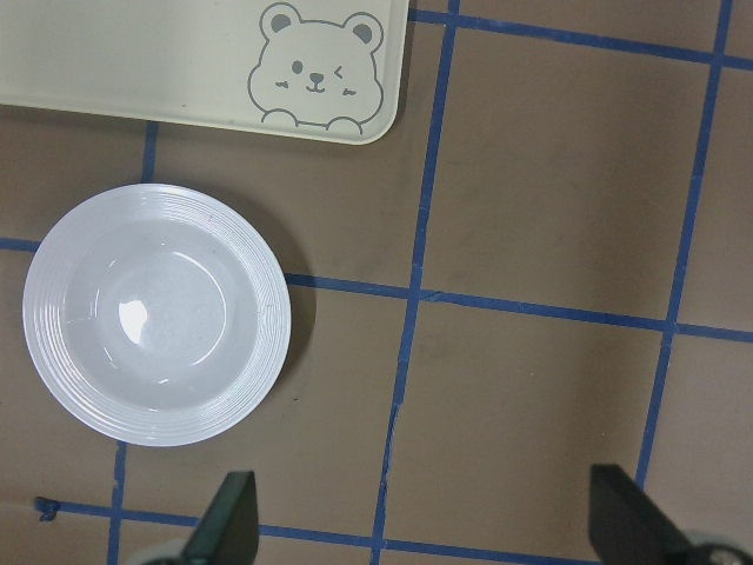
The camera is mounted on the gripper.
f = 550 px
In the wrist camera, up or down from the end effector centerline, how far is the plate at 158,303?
4 mm up
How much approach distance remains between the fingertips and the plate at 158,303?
323 mm
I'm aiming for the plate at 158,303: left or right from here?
left
